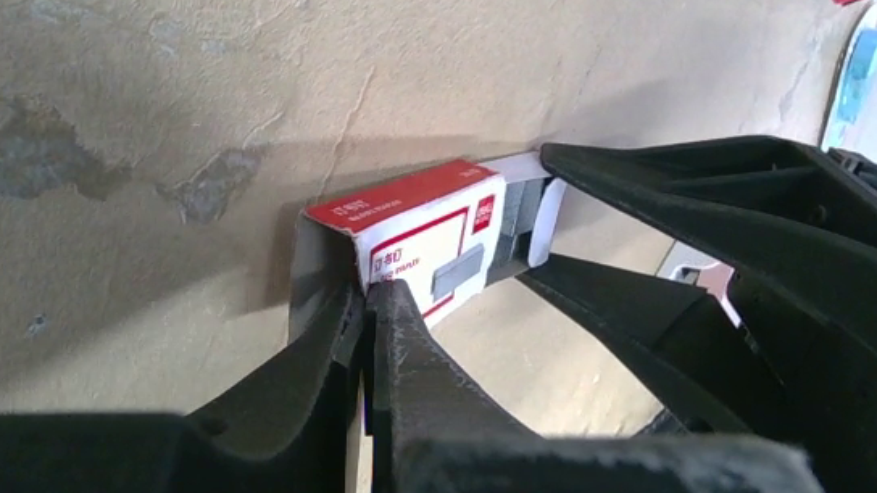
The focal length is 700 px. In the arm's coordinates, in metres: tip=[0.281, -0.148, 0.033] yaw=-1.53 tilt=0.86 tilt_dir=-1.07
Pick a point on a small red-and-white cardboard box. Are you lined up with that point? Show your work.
Small red-and-white cardboard box: pixel (444, 229)
Going straight down, the gripper lands at: (321, 261)
Offset right in the picture ~ 0.029 m
Offset up in the picture ~ 0.002 m
Picture right, in the arm's axes = (cos(yaw), sin(yaw)) = (cos(-1.53), sin(-1.53)) = (0.041, -0.999)
Picture up, in the arm's axes = (-sin(yaw), cos(yaw)) = (0.999, 0.041)
Move = offset right * picture right + offset up * picture up = 0.029 * (0.041, -0.999) + 0.002 * (0.999, 0.041) = (0.003, -0.029) m
Goal = tip + move = (0.281, -0.148) + (0.003, -0.029) = (0.284, -0.177) m
Distance to move = sqrt(0.003**2 + (-0.029)**2) = 0.029 m
Lined up (within 0.02 m)? 0.029 >= 0.02, so no
